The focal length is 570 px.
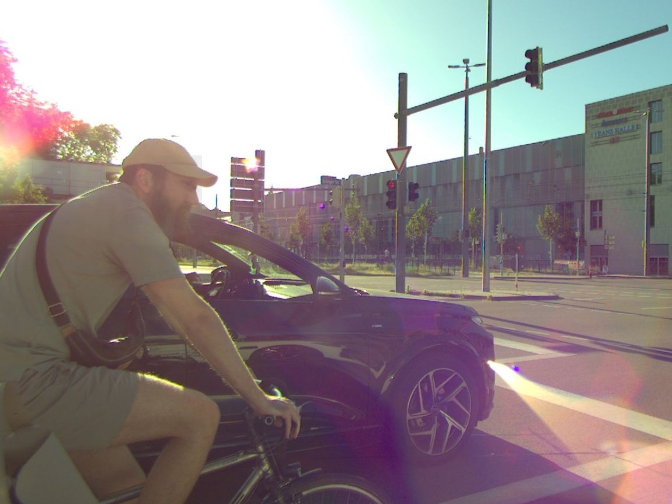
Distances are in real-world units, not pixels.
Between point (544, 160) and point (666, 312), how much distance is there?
6859cm

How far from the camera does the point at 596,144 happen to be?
70.4 m

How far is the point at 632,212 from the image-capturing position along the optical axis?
6631cm

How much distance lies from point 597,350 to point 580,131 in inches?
2836

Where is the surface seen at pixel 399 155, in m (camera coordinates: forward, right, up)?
(16.14, 1.82, 2.62)

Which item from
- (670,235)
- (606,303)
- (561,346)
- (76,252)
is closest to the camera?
(76,252)

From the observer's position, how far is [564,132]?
74452 mm

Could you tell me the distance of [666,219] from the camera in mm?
62847

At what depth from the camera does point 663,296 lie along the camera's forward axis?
59.1ft

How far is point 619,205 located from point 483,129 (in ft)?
185

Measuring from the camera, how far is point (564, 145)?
74.6 m

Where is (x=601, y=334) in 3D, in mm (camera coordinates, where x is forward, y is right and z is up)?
(9461, 4500, -1351)

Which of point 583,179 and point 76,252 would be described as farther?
point 583,179

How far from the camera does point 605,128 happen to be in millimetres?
69043

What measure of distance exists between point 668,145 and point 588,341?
2558 inches

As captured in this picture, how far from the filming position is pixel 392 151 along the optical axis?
16264 mm

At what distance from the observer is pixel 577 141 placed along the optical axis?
73.0 metres

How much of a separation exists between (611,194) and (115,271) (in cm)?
7536

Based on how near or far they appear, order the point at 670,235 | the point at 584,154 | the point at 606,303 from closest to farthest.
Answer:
1. the point at 606,303
2. the point at 670,235
3. the point at 584,154

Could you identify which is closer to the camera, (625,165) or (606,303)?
(606,303)

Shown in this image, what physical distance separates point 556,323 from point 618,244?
6455 centimetres

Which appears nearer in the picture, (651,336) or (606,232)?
(651,336)

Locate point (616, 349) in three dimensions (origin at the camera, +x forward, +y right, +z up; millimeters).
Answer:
(8224, 4136, -1379)
